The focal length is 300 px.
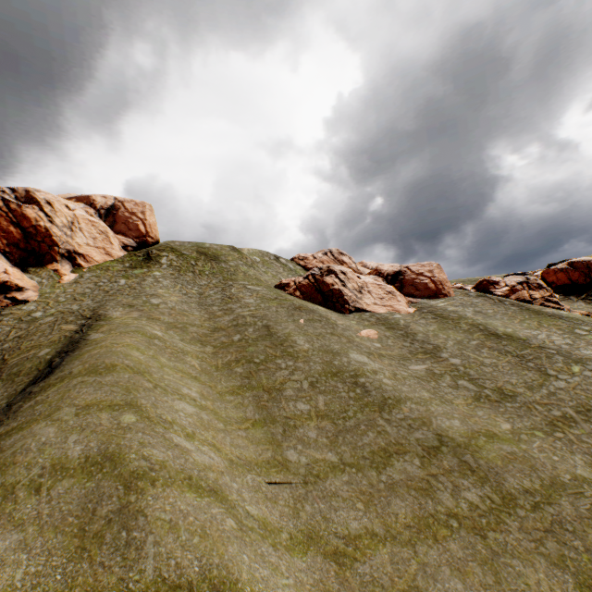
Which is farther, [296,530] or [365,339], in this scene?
[365,339]

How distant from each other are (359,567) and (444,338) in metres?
23.1

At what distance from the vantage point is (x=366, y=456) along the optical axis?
15180mm

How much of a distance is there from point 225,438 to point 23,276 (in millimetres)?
34643

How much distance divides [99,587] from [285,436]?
985 centimetres

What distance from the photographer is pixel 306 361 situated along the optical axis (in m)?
22.8

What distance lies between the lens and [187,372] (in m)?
19.2

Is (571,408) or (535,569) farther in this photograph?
(571,408)

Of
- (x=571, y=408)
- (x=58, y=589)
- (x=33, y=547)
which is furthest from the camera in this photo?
(x=571, y=408)

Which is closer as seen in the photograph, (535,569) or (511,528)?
(535,569)

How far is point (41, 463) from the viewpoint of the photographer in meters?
9.41

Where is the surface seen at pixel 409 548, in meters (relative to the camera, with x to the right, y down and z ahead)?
(4.30, 9.57, 11.23)

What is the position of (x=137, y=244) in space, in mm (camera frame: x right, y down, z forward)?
(-26043, -8428, 48594)

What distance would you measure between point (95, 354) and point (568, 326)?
136 ft

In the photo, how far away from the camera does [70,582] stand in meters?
7.06

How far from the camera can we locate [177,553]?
8.00 metres

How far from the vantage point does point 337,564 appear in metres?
10.3

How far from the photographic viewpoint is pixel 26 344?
899 inches

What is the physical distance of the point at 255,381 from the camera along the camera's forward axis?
20.5 metres

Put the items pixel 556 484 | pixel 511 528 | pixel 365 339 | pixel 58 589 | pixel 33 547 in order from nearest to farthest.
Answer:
1. pixel 58 589
2. pixel 33 547
3. pixel 511 528
4. pixel 556 484
5. pixel 365 339

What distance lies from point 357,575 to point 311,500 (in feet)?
9.68

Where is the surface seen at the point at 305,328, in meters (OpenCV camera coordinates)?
(0.94, 3.18, 28.64)

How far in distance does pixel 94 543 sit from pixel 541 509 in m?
17.0
